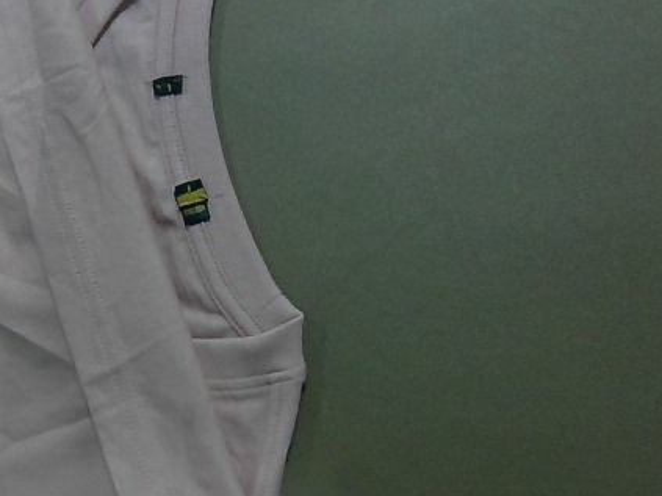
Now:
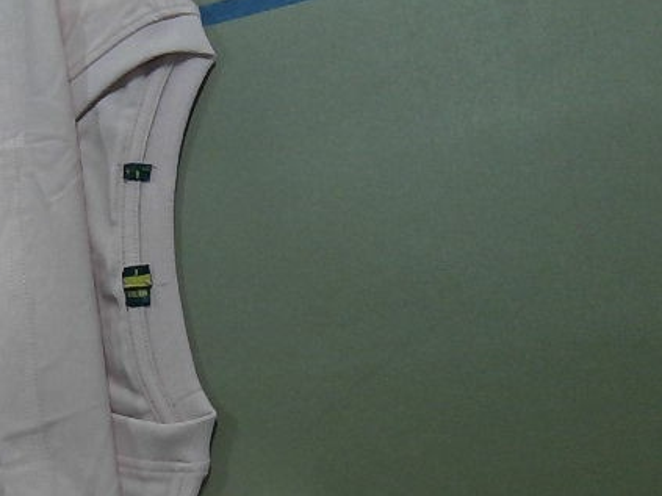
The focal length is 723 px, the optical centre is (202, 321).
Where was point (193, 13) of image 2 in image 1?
out of view
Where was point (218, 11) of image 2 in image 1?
out of view
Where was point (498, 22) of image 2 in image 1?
out of view
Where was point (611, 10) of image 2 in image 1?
out of view
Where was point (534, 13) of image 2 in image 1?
out of view
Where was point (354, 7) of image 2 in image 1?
out of view
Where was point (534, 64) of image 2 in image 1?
out of view
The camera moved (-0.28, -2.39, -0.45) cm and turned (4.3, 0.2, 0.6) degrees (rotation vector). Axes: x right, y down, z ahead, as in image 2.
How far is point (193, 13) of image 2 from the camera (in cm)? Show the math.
Same point in image 1: out of view, so can't triangulate
Estimated depth ≈ 31.3 cm
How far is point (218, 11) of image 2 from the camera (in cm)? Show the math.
Same point in image 1: out of view, so can't triangulate
Estimated depth ≈ 31.5 cm
